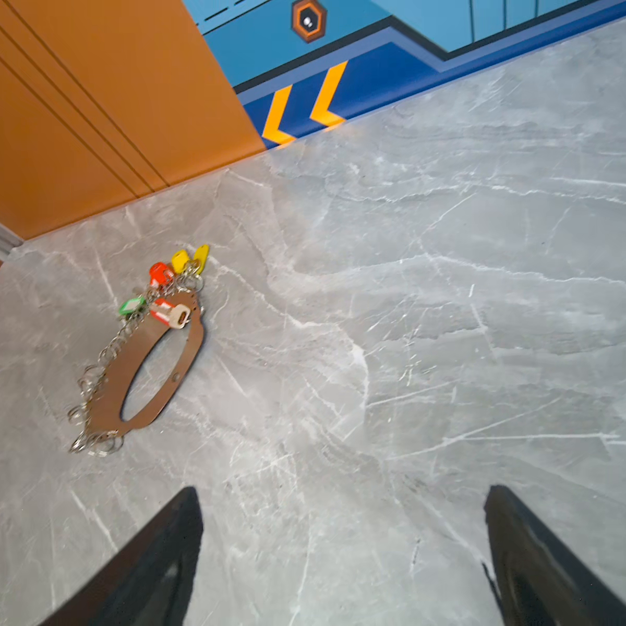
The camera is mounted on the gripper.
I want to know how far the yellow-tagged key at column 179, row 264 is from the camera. Somewhere near 17.9 inches.
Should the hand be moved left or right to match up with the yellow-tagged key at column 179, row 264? For the yellow-tagged key at column 179, row 264, it's left.
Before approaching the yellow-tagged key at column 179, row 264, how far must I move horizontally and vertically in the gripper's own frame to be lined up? It's 8.1 inches left and 3.0 inches down in the gripper's frame.
